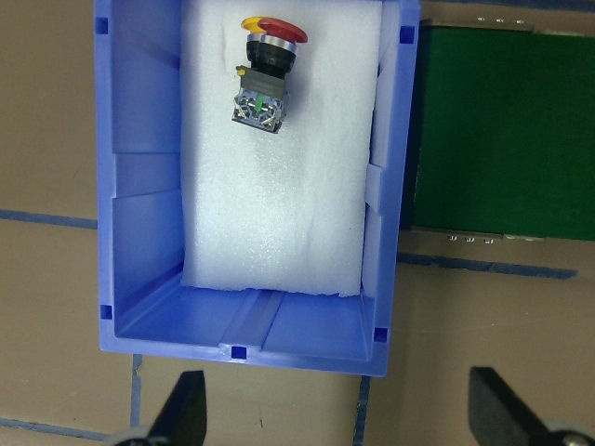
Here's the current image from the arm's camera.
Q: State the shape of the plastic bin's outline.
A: The bin's outline is rectangular.
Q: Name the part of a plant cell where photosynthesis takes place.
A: The chloroplast.
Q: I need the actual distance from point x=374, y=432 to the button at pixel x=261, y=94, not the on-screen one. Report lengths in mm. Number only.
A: 355
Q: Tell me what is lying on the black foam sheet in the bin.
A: The foam is white; a push-button switch.
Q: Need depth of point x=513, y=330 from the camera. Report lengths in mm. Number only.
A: 420
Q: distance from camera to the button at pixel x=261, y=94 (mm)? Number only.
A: 322
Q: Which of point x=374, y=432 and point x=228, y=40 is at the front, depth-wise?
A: point x=228, y=40
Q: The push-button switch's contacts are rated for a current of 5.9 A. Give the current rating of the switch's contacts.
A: The switch's contacts are rated for 5.9 A.
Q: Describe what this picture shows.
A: A blue plastic bin lined with white foam holds a red and yellow push-button switch, with a green panel beside the bin on a brown surface marked with blue tape.
